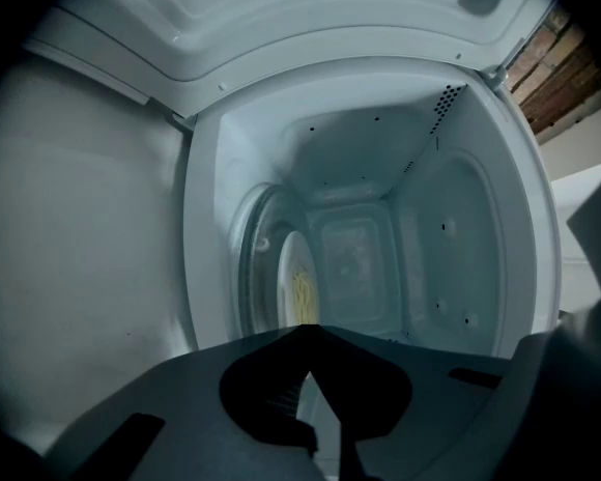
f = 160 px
Input: farther from camera: the spot at <371, 238> than the spot at <342, 130>?
1. Yes
2. No
Output: 1
Input: Is the spot at <403, 261> farther from the camera than the spot at <313, 226>?
1. Yes
2. No
Output: 2
Input: What's the depth to the spot at <308, 150>?
1. 6.1 in
2. 4.0 in
Output: 1
